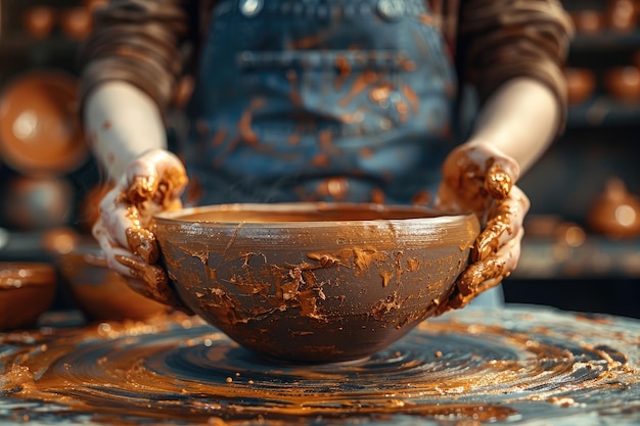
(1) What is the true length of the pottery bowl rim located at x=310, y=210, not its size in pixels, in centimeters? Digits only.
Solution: 29.5
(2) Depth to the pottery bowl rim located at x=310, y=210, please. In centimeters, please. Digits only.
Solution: 118.4
